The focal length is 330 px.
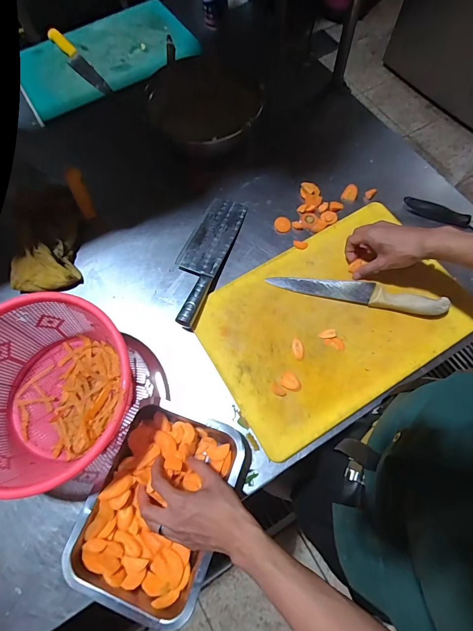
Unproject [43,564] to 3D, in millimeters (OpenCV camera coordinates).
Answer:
(-275, 354, 472)

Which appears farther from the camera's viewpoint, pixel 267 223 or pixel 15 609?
pixel 267 223

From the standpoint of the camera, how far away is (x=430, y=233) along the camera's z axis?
492mm

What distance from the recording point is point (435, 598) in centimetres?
22.9

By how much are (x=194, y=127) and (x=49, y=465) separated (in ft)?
2.364

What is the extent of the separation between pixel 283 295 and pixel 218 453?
0.937ft

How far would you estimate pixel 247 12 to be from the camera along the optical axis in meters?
0.880

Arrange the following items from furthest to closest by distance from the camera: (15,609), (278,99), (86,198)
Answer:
1. (278,99)
2. (86,198)
3. (15,609)

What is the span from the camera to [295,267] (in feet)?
2.025

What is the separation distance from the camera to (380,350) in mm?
559

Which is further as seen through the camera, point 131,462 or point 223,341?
point 223,341

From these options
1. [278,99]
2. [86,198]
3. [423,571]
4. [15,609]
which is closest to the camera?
[423,571]

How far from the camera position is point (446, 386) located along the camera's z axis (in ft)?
1.066

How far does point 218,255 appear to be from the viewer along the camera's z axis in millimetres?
624

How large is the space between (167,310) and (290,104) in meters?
0.645

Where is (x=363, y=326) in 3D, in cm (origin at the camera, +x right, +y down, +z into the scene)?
(22.0, 1.9, 57.4)

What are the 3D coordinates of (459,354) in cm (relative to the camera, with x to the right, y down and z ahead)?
(37.5, 6.6, 55.7)

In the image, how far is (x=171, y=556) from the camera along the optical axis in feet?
1.490

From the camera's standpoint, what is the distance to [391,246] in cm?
52.6

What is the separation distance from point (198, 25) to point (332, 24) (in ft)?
5.833

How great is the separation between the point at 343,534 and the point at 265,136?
72.5 centimetres

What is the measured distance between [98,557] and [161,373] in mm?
267

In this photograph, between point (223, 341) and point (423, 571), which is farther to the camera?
point (223, 341)
